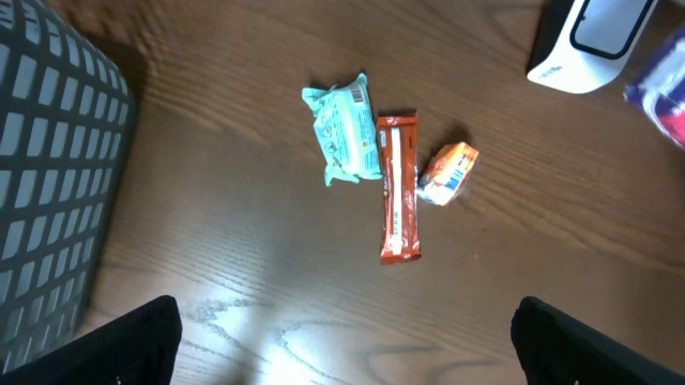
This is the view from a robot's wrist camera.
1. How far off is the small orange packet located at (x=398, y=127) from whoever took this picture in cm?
Somewhere near 41.2 cm.
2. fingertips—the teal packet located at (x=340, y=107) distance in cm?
About 31.7 cm.
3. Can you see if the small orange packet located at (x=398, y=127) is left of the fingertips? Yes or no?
No
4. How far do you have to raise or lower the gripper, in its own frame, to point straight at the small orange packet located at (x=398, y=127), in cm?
Shift 4.0 cm down.
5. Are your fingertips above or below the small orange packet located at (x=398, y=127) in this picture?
The fingertips appear below the small orange packet located at (x=398, y=127) in the picture.
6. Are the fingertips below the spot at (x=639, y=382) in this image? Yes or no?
No.
